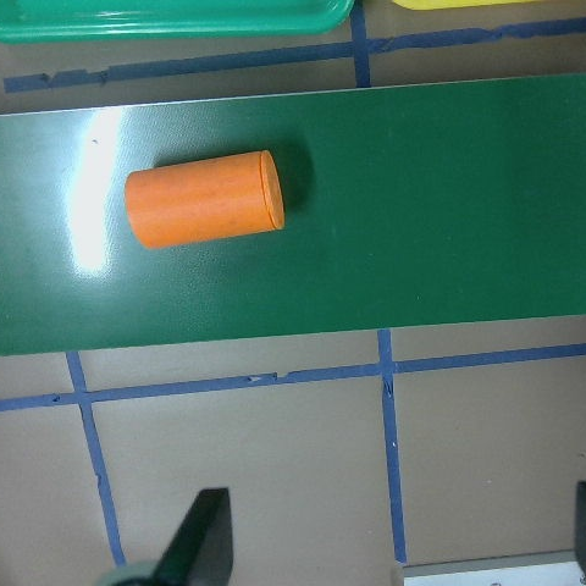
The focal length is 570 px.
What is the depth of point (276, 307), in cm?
36.4
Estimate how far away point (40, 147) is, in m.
0.339
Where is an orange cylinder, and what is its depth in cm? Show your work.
Pixel: (226, 195)
Edge pixels: (126, 212), (280, 188)
Size in the image = √((280 - 126)² + (212 - 188)²) = 156 px
Actual size ≈ 8.7 cm
Distance = focal length · actual size / size in the image = 570 · 8.7 / 156 = 31.8 cm
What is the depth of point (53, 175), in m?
0.343
